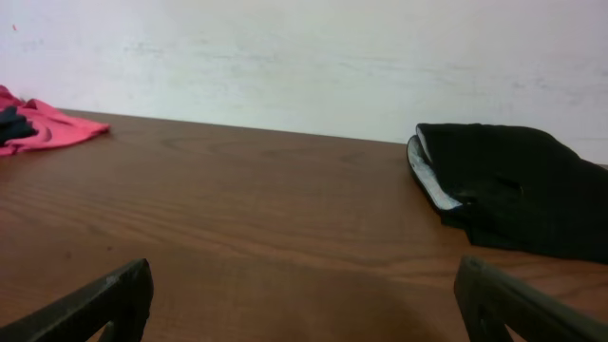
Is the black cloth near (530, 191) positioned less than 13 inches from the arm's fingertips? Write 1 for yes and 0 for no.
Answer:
0
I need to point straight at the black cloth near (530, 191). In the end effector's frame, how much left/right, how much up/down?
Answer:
right by 11.8 inches; down by 4.8 inches
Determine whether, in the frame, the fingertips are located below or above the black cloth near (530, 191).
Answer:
below
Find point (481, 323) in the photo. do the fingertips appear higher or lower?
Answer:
higher
